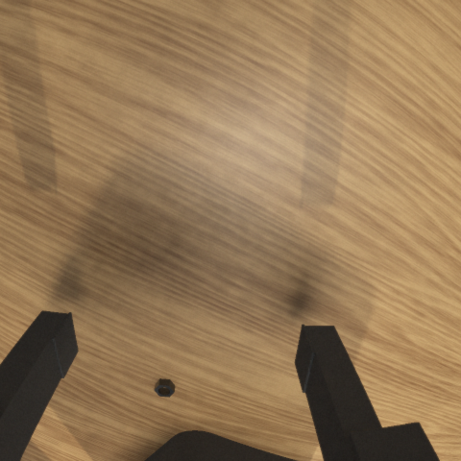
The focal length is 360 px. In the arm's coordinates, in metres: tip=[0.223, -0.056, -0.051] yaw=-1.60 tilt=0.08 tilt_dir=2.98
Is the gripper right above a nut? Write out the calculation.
Nut: at (166, 390)
Spot straight below the gripper: (189, 306)
Error right in the picture ~ -0.012 m
Error up in the picture ~ -0.057 m
Picture right, in the arm's axes = (cos(yaw), sin(yaw)) = (cos(-1.60), sin(-1.60)) = (-0.029, -1.000)
Picture up, in the arm's axes = (-sin(yaw), cos(yaw)) = (1.000, -0.029)
Move = error right * picture right + error up * picture up = -0.012 * (-0.029, -1.000) + (-0.057) * (1.000, -0.029) = (-0.057, 0.014) m
Goal = tip + move = (0.223, -0.056) + (-0.057, 0.014) = (0.166, -0.042) m
Distance to move = sqrt((-0.057)**2 + 0.014**2) = 0.059 m
Lined up (within 0.02 m)? 0.059 >= 0.02, so no
